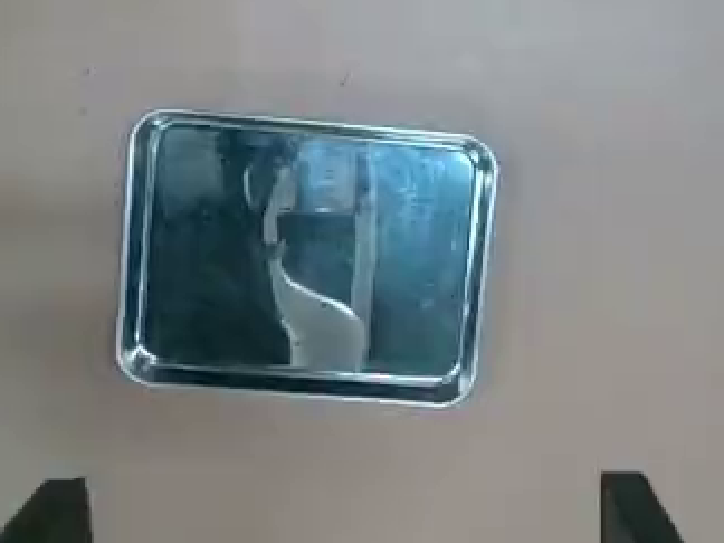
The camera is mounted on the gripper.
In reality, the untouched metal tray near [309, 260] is 26.6 cm wide.
